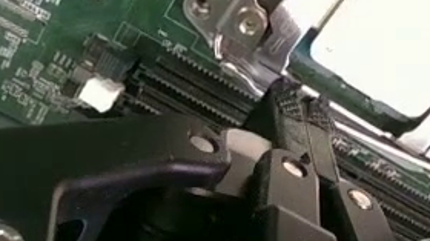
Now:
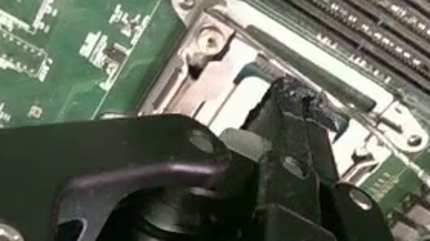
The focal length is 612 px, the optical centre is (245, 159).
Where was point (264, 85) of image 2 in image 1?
out of view
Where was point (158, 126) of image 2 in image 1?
on the gripper
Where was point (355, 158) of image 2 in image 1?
out of view
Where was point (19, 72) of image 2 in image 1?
out of view
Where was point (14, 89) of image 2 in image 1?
out of view
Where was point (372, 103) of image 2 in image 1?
out of view
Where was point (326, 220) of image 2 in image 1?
on the gripper
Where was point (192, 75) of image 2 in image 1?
out of view
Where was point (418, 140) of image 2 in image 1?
out of view
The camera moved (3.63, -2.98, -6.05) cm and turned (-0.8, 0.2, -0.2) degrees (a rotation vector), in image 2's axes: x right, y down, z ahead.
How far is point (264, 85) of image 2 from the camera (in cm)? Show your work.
In image 1: out of view, so can't triangulate
Depth ≈ 20.0 cm
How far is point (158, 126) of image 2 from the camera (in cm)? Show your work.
In image 1: it moves with the camera, so can't triangulate
Depth ≈ 10.8 cm
